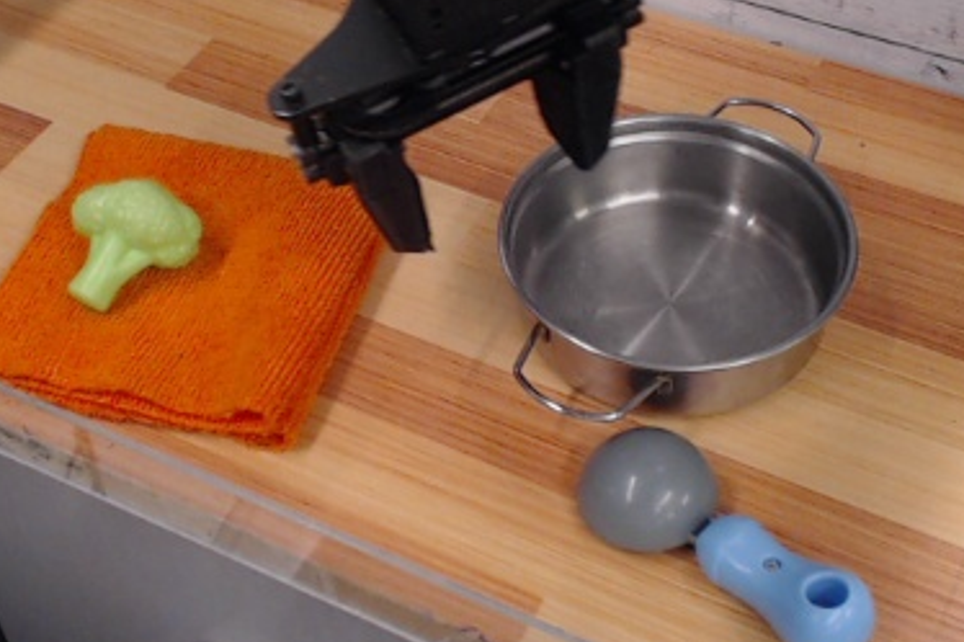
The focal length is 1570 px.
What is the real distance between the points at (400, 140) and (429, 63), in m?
0.024
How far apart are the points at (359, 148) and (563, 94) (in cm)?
6.9
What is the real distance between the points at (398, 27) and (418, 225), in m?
0.058
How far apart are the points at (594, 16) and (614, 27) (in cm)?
0.6
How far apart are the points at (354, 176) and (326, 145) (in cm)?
1.1
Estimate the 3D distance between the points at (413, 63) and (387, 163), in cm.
2.8
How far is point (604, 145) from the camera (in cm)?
43.8
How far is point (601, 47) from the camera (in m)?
0.408
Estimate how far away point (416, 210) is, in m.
0.416
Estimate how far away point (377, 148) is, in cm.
39.2
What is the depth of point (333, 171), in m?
0.403
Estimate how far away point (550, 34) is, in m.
0.411
